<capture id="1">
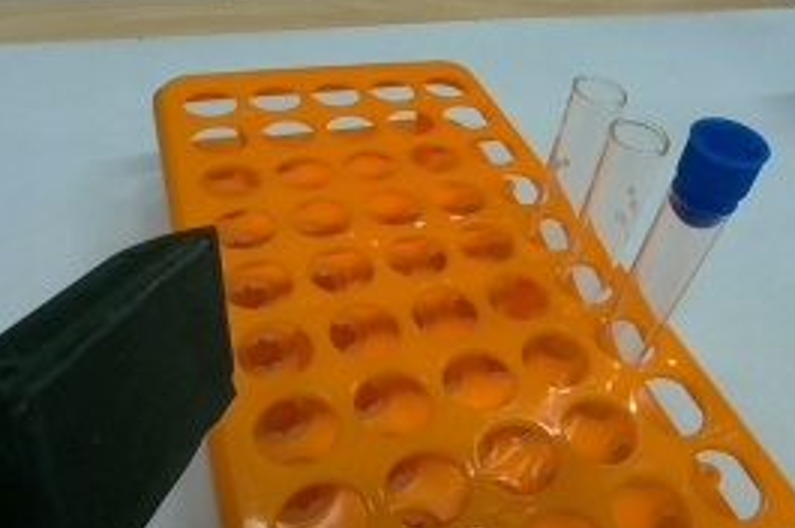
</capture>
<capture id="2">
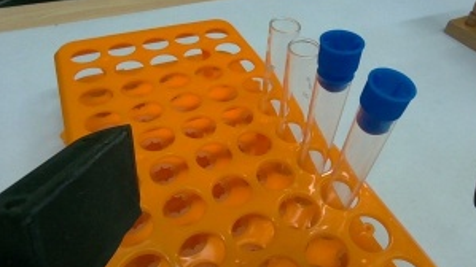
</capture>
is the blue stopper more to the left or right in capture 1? right
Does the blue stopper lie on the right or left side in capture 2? right
